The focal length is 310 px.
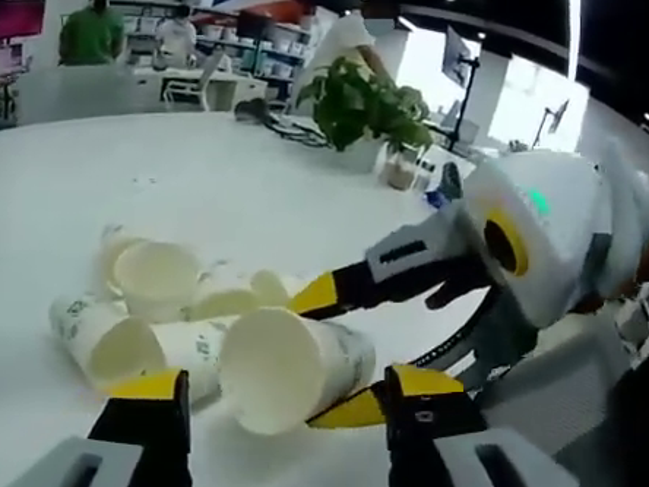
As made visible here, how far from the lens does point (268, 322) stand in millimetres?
146

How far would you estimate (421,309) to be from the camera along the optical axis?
0.419m

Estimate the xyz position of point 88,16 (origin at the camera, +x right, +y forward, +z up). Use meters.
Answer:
(-1.487, 1.139, 1.486)

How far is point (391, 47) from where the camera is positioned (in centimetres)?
494.8

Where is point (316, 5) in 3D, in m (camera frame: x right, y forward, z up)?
(0.010, 4.568, 4.474)

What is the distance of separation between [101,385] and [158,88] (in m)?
2.783

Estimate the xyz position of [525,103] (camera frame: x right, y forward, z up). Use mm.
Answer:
(3239, 3704, 2083)

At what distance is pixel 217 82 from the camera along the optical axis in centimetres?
262.5

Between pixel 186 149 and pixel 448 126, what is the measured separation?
204.8cm

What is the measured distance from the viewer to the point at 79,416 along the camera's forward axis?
0.160 m

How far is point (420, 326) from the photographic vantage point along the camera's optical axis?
386 millimetres

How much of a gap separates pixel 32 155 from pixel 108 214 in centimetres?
38.6

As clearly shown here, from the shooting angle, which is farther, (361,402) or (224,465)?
(224,465)

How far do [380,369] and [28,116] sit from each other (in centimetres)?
115.4

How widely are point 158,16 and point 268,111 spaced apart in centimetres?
403.1

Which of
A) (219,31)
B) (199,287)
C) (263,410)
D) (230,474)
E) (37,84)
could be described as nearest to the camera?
(263,410)

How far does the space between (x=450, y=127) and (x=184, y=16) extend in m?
3.043

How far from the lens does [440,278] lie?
181 millimetres

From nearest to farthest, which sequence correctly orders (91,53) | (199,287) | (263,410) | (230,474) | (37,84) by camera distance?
1. (263,410)
2. (230,474)
3. (199,287)
4. (37,84)
5. (91,53)

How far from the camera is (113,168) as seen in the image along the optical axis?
19.85 inches

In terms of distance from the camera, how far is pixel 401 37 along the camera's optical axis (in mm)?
4762

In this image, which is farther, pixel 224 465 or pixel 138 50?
pixel 138 50

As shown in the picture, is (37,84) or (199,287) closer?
(199,287)
